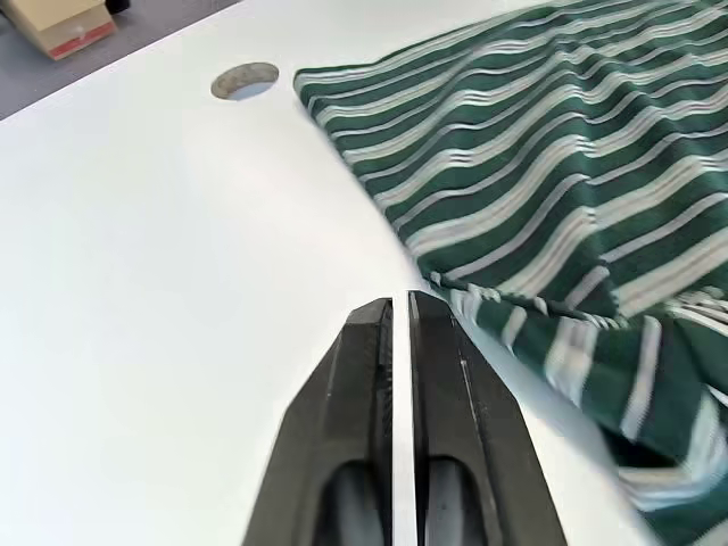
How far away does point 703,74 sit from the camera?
23.4cm

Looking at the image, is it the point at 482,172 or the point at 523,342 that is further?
the point at 482,172

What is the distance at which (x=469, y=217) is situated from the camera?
0.621ft

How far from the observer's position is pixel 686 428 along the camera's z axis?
0.401ft

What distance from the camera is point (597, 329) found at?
142mm

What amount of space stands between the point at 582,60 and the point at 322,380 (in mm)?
306

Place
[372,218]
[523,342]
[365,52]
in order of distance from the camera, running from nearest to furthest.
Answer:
[523,342] → [372,218] → [365,52]

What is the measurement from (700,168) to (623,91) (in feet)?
0.261

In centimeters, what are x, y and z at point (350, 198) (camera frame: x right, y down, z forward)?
(-1.5, -5.8, 21.1)

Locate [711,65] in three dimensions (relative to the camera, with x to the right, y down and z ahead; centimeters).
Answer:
(24.2, -16.4, 23.9)

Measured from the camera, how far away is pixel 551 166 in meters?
0.191

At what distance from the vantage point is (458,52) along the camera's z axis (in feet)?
0.901

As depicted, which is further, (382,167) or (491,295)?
(382,167)

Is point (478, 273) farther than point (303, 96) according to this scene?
No

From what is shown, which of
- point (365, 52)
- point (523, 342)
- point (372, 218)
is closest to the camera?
point (523, 342)

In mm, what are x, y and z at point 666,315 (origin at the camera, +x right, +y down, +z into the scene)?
(121, 10, 144)

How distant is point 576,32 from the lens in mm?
275

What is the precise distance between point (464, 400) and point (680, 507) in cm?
12.1

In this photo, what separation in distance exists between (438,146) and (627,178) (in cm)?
10.7

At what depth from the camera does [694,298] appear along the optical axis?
15.0 cm

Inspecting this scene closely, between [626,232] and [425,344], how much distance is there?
15.8 centimetres

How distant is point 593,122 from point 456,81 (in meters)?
0.096

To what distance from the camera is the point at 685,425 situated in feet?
0.402
